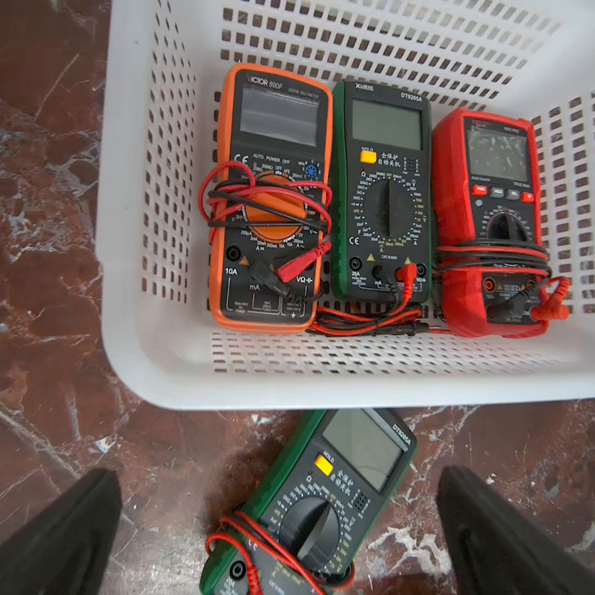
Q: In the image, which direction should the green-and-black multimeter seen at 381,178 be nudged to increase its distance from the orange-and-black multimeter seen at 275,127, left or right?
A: right
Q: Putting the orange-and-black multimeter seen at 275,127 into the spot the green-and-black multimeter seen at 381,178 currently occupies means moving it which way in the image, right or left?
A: right
